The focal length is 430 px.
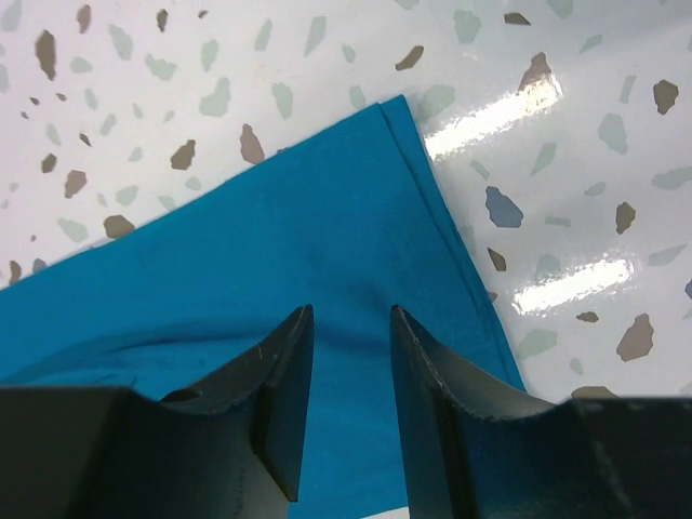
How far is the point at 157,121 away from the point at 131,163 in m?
0.029

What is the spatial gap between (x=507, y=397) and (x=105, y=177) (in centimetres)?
24.8

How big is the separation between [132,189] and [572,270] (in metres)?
0.231

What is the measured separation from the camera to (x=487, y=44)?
0.178m

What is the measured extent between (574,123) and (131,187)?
0.226 m

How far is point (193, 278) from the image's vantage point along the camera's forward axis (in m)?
0.234

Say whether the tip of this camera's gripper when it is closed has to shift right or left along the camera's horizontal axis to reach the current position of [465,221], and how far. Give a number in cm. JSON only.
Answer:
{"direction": "right", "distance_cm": 5.2}

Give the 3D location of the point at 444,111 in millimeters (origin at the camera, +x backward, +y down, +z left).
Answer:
(-188, -68, -40)

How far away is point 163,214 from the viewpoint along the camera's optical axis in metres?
0.235

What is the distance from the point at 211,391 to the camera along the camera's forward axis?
7.5 cm

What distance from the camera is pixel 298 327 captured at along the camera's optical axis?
0.393 ft

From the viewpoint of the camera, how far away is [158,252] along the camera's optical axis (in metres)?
0.235

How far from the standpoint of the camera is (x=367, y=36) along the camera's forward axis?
0.190 m

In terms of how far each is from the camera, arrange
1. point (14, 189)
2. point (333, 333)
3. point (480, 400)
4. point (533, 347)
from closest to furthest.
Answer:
point (480, 400) → point (533, 347) → point (333, 333) → point (14, 189)

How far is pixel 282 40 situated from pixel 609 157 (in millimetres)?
155

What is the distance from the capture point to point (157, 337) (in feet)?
0.811

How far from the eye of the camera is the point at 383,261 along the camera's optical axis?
20.4cm

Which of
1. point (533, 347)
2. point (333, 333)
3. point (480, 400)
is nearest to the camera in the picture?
point (480, 400)

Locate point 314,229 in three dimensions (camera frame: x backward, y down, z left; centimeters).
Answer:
(-21.1, -1.8, 2.0)

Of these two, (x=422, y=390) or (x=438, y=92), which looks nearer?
(x=422, y=390)

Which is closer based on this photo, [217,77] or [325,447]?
[217,77]

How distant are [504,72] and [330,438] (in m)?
0.199

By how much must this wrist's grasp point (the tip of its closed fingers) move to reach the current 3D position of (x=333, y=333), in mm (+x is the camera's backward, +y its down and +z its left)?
(-70, 17, 9)

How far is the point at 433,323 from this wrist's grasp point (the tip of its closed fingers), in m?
0.068

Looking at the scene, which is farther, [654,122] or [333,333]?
[333,333]

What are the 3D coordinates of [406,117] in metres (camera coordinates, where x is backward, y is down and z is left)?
(-0.190, -0.067, -0.023)

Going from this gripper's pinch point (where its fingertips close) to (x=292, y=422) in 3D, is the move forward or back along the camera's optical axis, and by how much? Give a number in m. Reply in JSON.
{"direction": "back", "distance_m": 0.051}
